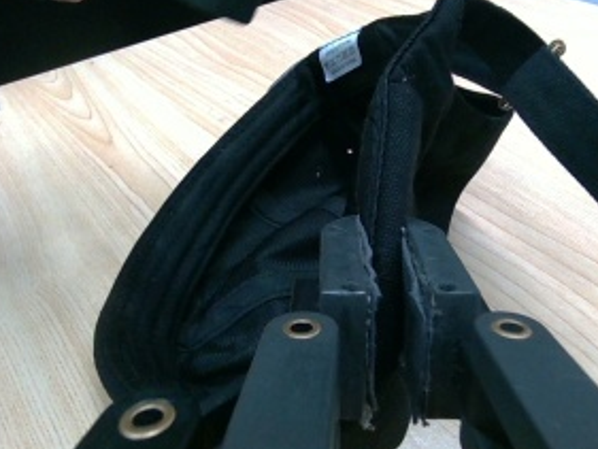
Give a pixel on a small white label, and its distance along the optical axis in cm.
(341,58), 22 cm
